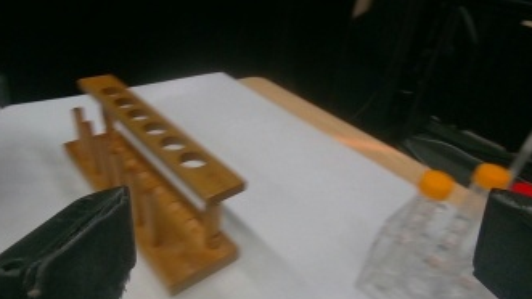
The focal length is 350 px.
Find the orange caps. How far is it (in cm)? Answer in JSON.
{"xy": [436, 184], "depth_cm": 22.6}
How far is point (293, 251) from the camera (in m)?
0.326
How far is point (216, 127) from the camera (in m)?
0.501
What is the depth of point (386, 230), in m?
0.259
